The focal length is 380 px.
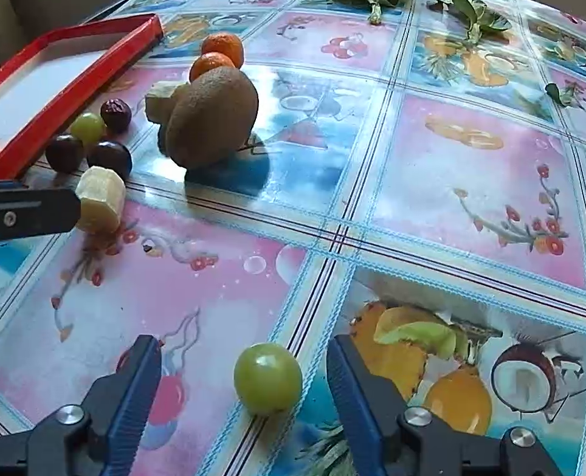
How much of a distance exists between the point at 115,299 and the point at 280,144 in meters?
0.121

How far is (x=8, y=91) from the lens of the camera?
1.032ft

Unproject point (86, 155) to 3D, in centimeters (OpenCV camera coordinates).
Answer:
(-13.5, -5.6, 21.5)

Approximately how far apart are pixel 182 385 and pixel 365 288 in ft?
0.266

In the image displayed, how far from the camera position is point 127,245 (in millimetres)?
169

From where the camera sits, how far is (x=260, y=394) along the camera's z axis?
0.108 metres

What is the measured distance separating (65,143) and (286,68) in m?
0.166

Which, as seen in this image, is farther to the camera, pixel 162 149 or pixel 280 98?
pixel 280 98

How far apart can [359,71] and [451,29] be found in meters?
0.164

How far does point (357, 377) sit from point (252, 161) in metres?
0.139

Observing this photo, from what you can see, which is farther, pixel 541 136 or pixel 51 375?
pixel 541 136

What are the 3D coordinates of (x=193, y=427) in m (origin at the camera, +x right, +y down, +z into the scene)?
(-0.033, 0.066, 0.116)

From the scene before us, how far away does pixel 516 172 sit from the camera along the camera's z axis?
0.618ft

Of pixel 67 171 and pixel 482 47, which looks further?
pixel 482 47

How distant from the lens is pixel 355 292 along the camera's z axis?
14.9 centimetres

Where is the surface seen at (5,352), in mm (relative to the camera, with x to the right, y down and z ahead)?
(-133, 54, 131)

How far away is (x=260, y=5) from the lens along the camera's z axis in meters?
0.377

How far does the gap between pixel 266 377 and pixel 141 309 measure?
68 mm

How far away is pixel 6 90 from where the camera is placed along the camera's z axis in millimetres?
316

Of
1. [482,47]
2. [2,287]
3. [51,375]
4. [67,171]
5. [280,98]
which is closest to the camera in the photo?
[51,375]

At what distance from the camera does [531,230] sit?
0.536ft

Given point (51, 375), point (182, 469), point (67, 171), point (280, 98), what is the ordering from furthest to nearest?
point (280, 98) → point (67, 171) → point (51, 375) → point (182, 469)

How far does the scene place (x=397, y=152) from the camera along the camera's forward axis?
19.9cm
